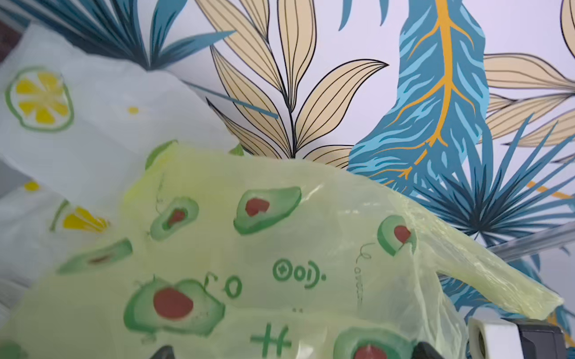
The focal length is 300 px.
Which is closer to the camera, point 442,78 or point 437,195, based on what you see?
point 442,78

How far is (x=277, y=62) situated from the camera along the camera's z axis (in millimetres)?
481

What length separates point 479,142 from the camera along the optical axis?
56.6cm

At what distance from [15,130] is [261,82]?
0.33 metres

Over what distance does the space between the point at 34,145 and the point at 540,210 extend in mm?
933

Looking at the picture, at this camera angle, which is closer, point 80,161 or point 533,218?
point 80,161

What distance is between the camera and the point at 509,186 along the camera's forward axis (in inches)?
25.33

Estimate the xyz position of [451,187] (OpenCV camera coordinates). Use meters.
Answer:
(0.367, 0.019, 0.661)

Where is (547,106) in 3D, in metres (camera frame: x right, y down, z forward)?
(0.441, -0.115, 0.499)

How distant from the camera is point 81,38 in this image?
475mm

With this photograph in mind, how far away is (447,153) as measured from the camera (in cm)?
59.2

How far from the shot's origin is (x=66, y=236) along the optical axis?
0.962ft

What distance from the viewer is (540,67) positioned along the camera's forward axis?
0.45 meters

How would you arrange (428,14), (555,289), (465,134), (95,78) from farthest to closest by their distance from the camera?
(555,289) > (465,134) > (428,14) > (95,78)

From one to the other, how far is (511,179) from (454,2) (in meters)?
0.41

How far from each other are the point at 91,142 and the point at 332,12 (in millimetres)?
341

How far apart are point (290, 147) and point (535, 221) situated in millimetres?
635

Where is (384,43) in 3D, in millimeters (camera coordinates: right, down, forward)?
(146, -190, 447)

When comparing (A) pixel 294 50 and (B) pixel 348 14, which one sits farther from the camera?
(A) pixel 294 50

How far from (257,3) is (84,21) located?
26.3cm

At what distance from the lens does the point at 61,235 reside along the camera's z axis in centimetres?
29.2

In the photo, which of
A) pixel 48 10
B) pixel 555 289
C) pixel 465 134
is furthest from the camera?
pixel 555 289

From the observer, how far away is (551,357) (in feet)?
0.57
